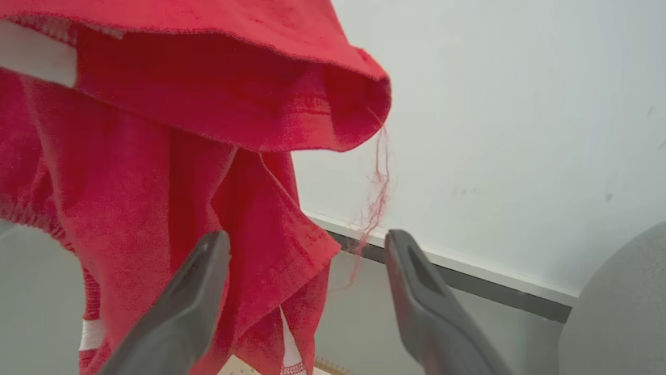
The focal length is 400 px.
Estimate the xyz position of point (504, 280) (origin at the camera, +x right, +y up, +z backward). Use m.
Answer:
(0.306, -0.164, -0.693)

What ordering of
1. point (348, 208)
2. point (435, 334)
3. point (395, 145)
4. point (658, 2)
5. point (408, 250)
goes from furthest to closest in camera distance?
1. point (348, 208)
2. point (395, 145)
3. point (658, 2)
4. point (408, 250)
5. point (435, 334)

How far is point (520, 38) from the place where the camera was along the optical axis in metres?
0.553

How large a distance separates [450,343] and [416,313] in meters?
0.011

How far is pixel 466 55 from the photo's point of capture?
1.941 feet

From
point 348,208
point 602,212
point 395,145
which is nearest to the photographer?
point 602,212

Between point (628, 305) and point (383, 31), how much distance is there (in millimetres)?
492

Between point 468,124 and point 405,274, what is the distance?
0.582 metres

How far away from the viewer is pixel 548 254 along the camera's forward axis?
64.8cm

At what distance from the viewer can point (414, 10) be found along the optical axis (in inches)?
23.65

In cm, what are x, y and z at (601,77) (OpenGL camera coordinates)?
(34.6, 14.1, -52.6)

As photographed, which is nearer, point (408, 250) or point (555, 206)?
point (408, 250)

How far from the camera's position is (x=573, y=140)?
569 mm

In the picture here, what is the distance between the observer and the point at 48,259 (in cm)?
80.1

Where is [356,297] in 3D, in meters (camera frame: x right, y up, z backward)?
(0.045, -0.213, -0.747)

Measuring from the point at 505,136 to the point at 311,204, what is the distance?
0.397 meters

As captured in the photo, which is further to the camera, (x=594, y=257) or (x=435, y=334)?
(x=594, y=257)

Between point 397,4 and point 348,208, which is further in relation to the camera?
point 348,208

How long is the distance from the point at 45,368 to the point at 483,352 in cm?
74.5

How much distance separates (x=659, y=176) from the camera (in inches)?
21.01

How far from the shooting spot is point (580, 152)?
1.870 feet

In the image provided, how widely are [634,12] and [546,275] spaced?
39.9cm

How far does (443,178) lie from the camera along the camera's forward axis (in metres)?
0.681
